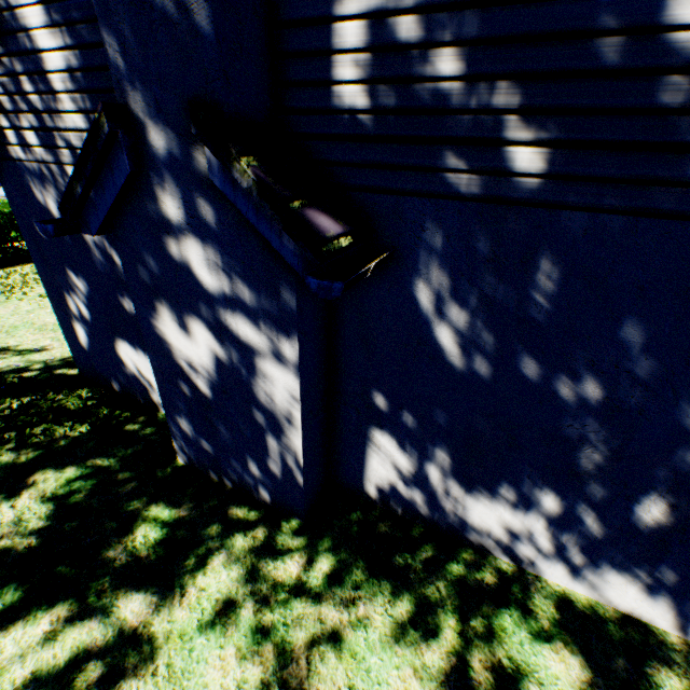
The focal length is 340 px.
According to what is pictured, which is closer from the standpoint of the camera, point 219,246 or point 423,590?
point 219,246

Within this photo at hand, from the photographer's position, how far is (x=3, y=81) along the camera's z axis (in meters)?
3.83

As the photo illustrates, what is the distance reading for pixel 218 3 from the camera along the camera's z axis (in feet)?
6.59

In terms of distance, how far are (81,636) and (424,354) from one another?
3898 mm

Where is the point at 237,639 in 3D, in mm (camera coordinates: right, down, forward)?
(-946, 2601, 3043)

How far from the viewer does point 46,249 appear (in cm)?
494

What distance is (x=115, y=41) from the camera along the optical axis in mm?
2336

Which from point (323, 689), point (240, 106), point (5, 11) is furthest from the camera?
point (5, 11)

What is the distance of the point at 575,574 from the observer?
3.38 metres

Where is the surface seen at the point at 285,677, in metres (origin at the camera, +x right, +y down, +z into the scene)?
(-0.49, 2.74, 2.84)

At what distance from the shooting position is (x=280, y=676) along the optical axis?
2.84m

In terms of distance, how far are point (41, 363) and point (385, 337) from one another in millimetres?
7120

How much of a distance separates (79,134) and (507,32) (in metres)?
4.17

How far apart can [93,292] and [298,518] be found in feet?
13.8

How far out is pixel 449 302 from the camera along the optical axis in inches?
108

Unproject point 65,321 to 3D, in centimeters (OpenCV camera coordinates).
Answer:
(-458, -38, 565)

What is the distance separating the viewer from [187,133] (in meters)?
2.41

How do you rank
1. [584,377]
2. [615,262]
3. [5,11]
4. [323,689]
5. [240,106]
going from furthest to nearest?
1. [5,11]
2. [323,689]
3. [584,377]
4. [240,106]
5. [615,262]

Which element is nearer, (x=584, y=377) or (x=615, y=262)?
(x=615, y=262)

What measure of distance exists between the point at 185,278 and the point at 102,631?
3215 millimetres

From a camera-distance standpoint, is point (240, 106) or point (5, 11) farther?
point (5, 11)

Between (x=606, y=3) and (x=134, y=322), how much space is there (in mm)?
5419

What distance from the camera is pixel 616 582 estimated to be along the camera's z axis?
3223 millimetres
